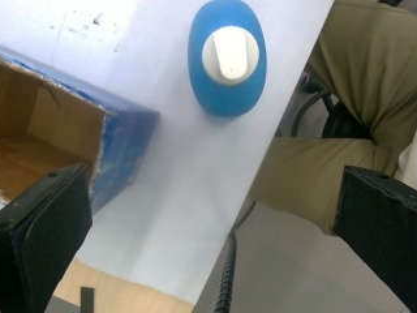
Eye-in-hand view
Query: does the white cap located at (230,55) exceed 30 cm in distance from the camera
Answer in JSON.
Result: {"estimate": false}
Query: Check whether point (326,146) lies at a greater depth than point (350,219). Answer in JSON.
Result: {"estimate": true}
Query: What's the depth of point (323,74) in this frame (cm)? Answer in JSON.
Result: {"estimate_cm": 51.3}
Query: camera to point (294,266) distance pls
Give it in cm. Answer in JSON.
Result: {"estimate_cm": 104.4}
Query: I want to know how far point (334,270) is from the camera. Give it in cm. Answer in JSON.
Result: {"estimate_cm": 104.8}
Query: At what distance from the camera does point (331,297) appear (cm)? Answer in JSON.
Result: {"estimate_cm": 106.3}
Query: Give me the depth of point (164,45). Give it in cm. Answer in JSON.
Result: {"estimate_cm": 34.4}
Query: Estimate the true distance between the white cap located at (230,55) and point (334,270). Give it in cm. Answer in JSON.
Result: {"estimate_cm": 109.6}
